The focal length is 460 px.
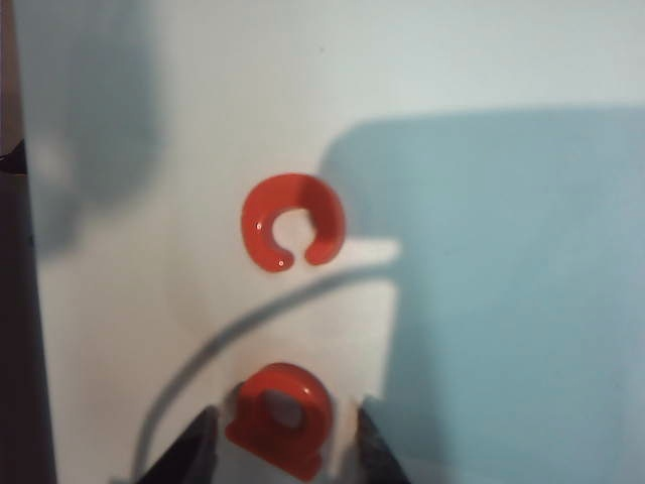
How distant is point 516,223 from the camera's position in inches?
3.61

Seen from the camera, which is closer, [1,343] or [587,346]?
[587,346]

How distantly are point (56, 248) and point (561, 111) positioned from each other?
0.420 feet

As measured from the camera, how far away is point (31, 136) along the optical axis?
0.128 m

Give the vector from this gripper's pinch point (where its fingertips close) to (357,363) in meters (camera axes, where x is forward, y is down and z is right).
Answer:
(0.006, -0.010, 0.015)

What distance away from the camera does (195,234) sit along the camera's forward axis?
113mm

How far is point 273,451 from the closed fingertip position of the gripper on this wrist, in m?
0.013

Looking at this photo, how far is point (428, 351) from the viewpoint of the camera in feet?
0.320

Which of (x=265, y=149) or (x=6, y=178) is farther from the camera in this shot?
(x=6, y=178)

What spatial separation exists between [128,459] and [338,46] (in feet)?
0.381

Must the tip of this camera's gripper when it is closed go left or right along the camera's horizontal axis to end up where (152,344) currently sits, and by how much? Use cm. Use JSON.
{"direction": "left", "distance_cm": 3.6}

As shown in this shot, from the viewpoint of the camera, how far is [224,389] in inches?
4.42

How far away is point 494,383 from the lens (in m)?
0.094

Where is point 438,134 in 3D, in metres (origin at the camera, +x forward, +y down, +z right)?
(0.096, -0.022, 0.023)

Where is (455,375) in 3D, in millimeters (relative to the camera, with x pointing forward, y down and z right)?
(96, 28, 26)

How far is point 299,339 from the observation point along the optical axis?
10.6cm

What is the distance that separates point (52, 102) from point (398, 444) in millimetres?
124

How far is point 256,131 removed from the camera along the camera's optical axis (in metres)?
0.108

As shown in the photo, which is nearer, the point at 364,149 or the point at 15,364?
the point at 364,149

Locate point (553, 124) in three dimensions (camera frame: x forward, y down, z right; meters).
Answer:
(0.089, -0.022, 0.044)

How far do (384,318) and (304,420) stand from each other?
0.030 metres

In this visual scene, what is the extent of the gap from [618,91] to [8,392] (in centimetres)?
16.7

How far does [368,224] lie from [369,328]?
0.075ft

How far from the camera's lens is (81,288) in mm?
124
